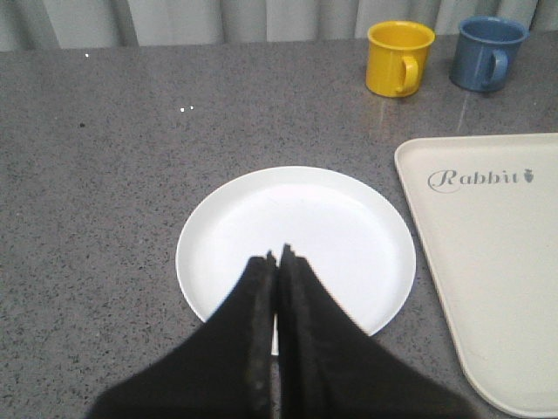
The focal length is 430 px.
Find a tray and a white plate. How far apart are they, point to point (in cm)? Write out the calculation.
Tray: pixel (481, 194), depth ~ 39.4 cm
White plate: pixel (336, 222), depth ~ 38.1 cm
Offset across the image ~ 13.7 cm
Depth offset = 39.4 - 38.1 = 1.3 cm
Straight-line distance = sqrt(offset across the image**2 + depth offset**2) = sqrt(13.7**2 + 1.3**2) = 13.8 cm
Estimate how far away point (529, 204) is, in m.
0.380
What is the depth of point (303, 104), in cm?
52.5
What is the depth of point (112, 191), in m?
0.421
